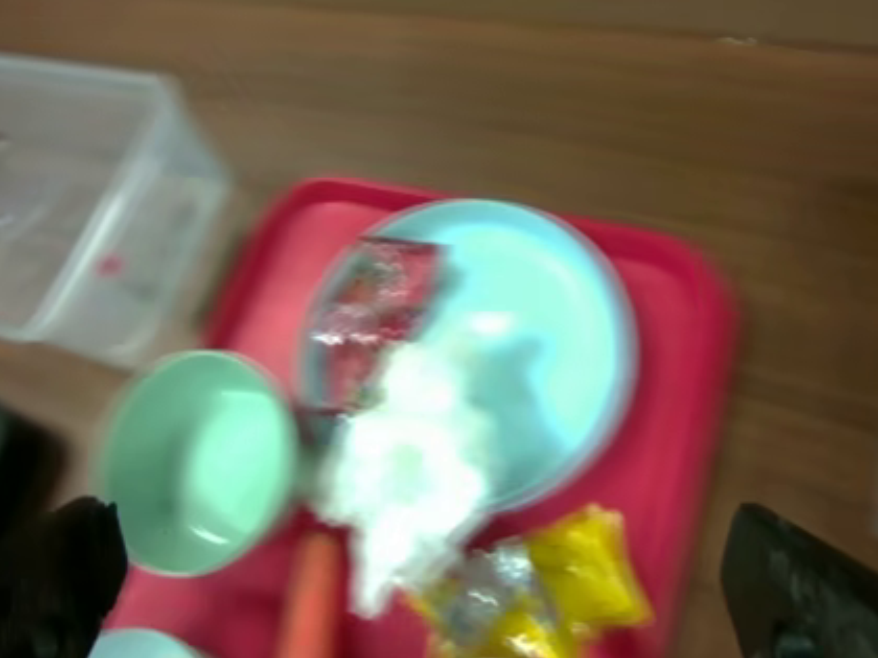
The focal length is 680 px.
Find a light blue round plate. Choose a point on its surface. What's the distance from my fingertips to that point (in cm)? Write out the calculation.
Where the fingertips would meet: at (414, 533), depth ≈ 9.5 cm
Light blue round plate: at (532, 295), depth ≈ 39.5 cm
Ahead = object depth − fingertip depth = 39.5 − 9.5 = 30.0 cm
Right of the fingertips ≈ 6.8 cm
Down from the fingertips ≈ -2.8 cm
Total distance = √(ahead² + right² + down²) = √(30.0² + 6.8² + (-2.8)²) = 30.9 cm
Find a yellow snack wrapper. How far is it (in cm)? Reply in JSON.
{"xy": [544, 590], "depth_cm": 31.8}
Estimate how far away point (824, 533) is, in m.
0.316
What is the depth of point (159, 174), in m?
0.427
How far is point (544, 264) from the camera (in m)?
0.397
